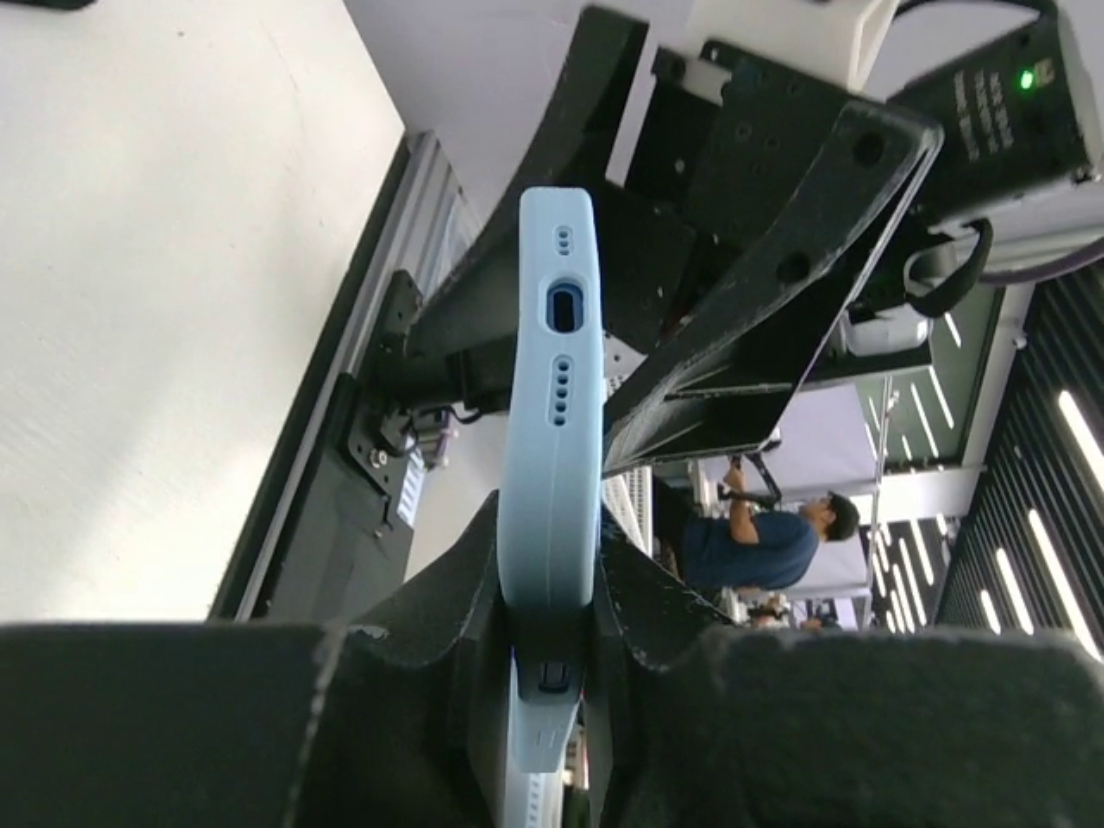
<question>How wide is the pale blue phone case where the fingers would close on it, in metres?</question>
<answer>Around 0.012 meters.</answer>
<question>Could you tell me how long the pale blue phone case is in the real world, in metres?</question>
<answer>Around 0.103 meters.</answer>
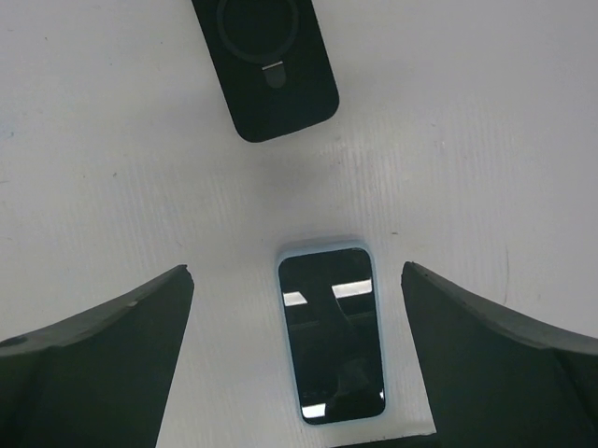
<question>How wide is the phone located at x=327, y=282 where the fingers would close on it, in metres?</question>
<answer>Around 0.070 meters.</answer>
